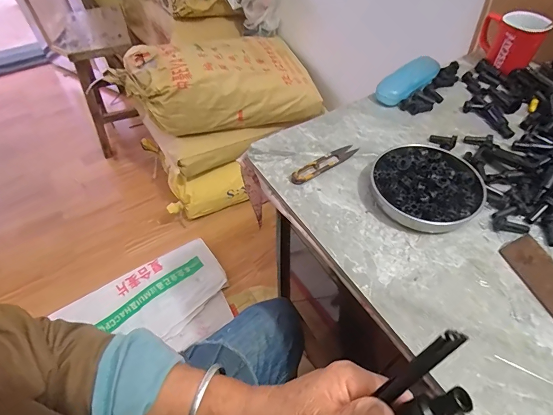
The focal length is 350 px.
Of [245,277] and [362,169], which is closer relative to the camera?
[362,169]

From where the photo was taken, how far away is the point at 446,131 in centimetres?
57.0

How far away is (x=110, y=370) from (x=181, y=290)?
973 millimetres

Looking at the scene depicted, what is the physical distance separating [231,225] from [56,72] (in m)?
1.826

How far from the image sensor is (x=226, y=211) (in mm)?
1456

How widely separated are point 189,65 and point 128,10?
49.41 inches

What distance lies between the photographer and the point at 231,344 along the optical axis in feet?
1.815

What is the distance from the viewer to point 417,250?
42.0 cm

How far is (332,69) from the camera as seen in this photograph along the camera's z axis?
5.984ft

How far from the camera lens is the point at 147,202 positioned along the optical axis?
1532 millimetres

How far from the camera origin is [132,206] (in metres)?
1.531

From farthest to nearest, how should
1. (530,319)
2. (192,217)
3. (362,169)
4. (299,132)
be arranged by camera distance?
(192,217) > (299,132) > (362,169) > (530,319)

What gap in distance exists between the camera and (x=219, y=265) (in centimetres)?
126.2

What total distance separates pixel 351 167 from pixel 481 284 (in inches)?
8.79

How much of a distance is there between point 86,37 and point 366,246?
1.562 meters

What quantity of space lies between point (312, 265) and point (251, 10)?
41.43 inches

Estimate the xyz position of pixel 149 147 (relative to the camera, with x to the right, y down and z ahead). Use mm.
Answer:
(-568, -270, 1562)

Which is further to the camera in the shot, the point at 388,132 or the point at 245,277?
the point at 245,277

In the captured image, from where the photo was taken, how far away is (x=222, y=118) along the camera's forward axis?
1221 millimetres

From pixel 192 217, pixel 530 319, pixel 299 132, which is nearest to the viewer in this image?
pixel 530 319

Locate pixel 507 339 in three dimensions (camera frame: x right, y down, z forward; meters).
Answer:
(0.233, 0.133, 0.352)

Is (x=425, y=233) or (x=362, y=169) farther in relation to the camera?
(x=362, y=169)

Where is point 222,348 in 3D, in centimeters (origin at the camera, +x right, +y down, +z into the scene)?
(-8.5, 22.0, 54.4)
